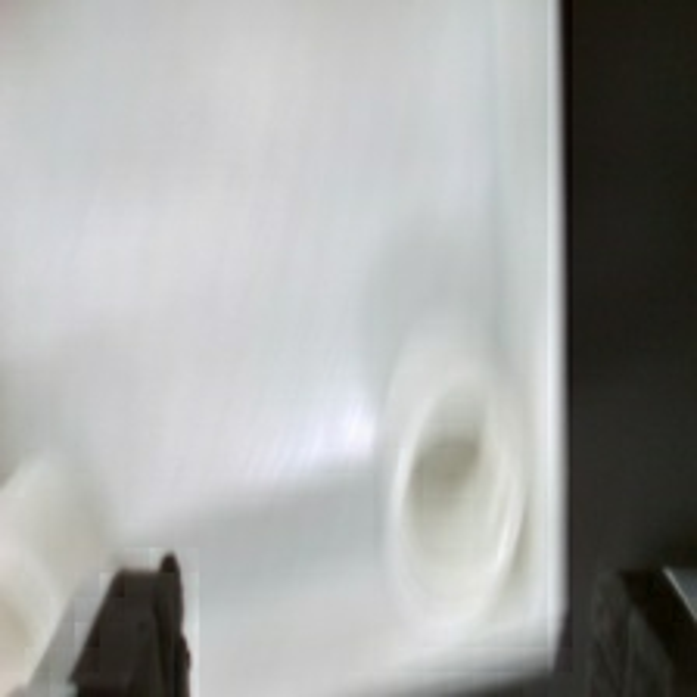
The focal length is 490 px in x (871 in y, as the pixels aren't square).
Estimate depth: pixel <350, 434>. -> It's roughly 14.8 centimetres from the lens.
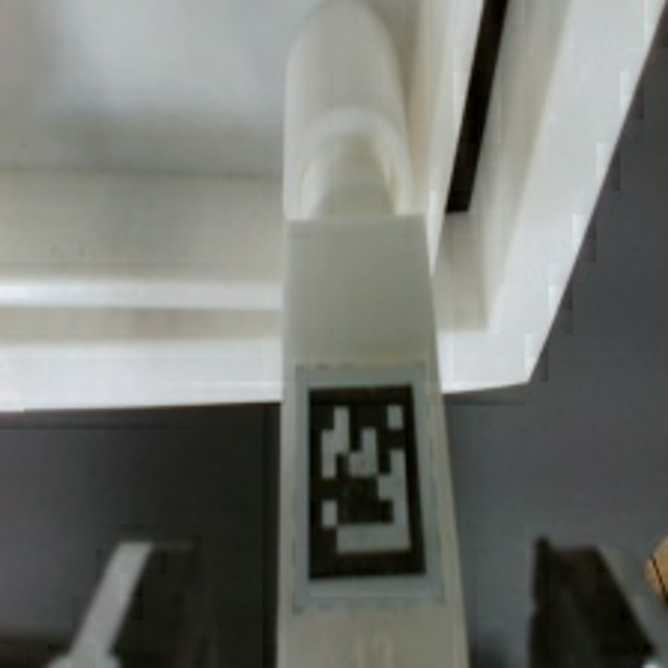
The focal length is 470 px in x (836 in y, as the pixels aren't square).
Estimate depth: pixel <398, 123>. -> It's roughly 11.3 centimetres from the lens.
